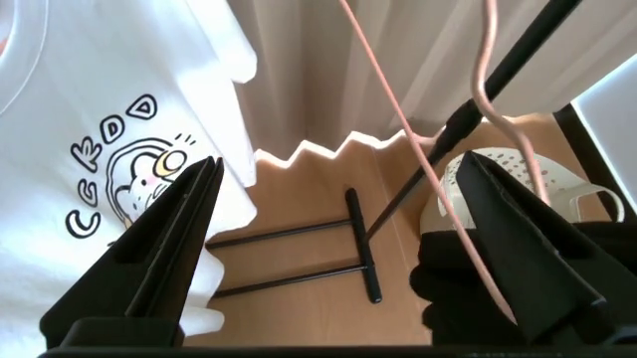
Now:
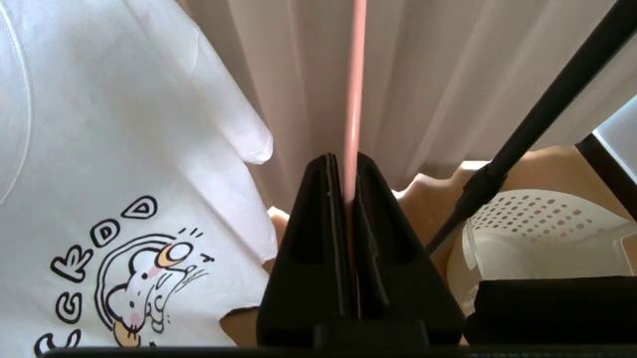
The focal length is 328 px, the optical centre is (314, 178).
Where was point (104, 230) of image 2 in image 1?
[111, 125]
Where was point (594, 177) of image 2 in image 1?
[565, 145]
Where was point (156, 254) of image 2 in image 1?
[154, 160]
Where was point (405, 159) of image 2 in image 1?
[389, 110]
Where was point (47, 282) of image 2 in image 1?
[69, 165]
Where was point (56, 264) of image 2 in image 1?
[74, 149]
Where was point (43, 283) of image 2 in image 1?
[66, 165]
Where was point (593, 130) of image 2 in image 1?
[572, 101]
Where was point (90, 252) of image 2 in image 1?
[99, 146]
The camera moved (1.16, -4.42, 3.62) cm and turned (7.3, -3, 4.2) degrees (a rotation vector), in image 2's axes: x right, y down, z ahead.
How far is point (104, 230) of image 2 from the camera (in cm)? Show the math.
Match in image 1: (111, 125)
Lens distortion: small
Without the rotation = (111, 125) rotated by (-7.3, 3, -4.2) degrees = (134, 182)
Shift in y = 182 − 230 = -48 px
Pixels from centre = 182 − 178 = 4 px
Depth = (focal length × move down − pixels from centre × move ahead) ÷ shift = (328 × (-4.42) − 4 × 3.62) ÷ (-48) = (-1449.76 − 14.48) ÷ (-48) = -1464.24 ÷ (-48) = 30.5 cm
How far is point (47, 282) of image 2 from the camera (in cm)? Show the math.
Match in image 1: (69, 165)
Lens distortion: small
Without the rotation = (69, 165) rotated by (-7.3, 3, -4.2) degrees = (95, 223)
Shift in y = 223 − 282 = -59 px
Pixels from centre = 223 − 178 = 45 px
Depth = (focal length × move down − pixels from centre × move ahead) ÷ shift = (328 × (-4.42) − 45 × 3.62) ÷ (-59) = (-1449.76 − 162.9) ÷ (-59) = -1612.66 ÷ (-59) = 27.3 cm
